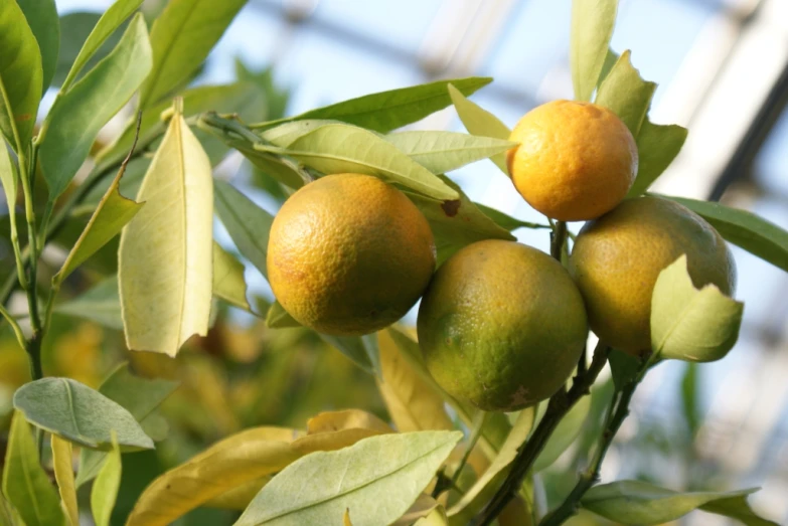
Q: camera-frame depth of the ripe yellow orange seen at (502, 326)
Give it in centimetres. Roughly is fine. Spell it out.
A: Twenty-nine centimetres.
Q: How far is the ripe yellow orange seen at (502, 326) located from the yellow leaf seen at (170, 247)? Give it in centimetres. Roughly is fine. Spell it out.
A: Nine centimetres.
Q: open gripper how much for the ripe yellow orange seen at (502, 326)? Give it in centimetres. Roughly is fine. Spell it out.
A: Four centimetres.
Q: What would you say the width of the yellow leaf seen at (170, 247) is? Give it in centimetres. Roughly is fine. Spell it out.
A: Two centimetres.
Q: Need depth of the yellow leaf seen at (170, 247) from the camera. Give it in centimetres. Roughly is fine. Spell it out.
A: Thirty-one centimetres.
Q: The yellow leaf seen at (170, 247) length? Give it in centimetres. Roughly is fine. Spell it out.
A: Six centimetres.
